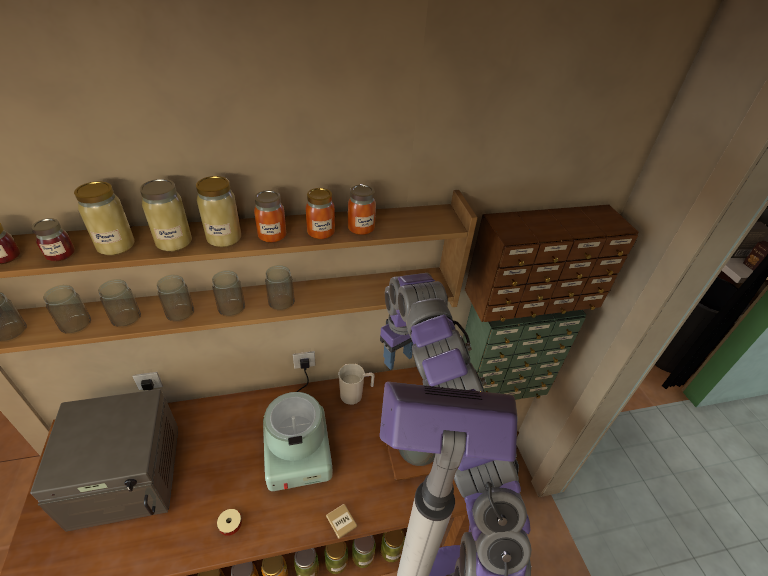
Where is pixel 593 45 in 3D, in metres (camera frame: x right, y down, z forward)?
(0.558, -0.646, 1.221)

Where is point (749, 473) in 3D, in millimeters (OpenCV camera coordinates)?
(2095, 1063, 2627)

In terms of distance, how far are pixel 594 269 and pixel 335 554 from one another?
1.430 metres

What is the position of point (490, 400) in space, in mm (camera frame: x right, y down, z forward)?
(122, 128, 523)

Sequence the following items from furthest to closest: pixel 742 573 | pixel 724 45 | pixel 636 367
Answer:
pixel 742 573 → pixel 636 367 → pixel 724 45

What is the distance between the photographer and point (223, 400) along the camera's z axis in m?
1.794

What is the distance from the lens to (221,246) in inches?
47.84

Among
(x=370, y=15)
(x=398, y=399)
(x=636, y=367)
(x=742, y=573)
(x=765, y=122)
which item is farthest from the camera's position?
(x=742, y=573)

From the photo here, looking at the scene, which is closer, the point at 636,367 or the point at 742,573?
the point at 636,367

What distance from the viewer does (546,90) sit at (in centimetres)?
127.7

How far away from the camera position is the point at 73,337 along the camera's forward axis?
1.297m

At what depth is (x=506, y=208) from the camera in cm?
152.6

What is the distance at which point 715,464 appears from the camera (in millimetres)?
2656

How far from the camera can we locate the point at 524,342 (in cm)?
174.6

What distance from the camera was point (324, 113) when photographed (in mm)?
1183

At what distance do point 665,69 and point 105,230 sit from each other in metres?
1.577

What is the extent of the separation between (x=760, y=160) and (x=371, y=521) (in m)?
1.508

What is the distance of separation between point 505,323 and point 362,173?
0.768m

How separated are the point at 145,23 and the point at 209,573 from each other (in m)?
1.778

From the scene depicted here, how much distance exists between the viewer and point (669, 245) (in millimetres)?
1445

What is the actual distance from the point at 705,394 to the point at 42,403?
3470 millimetres

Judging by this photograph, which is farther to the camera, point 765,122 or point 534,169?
point 534,169

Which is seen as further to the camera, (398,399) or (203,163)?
(203,163)
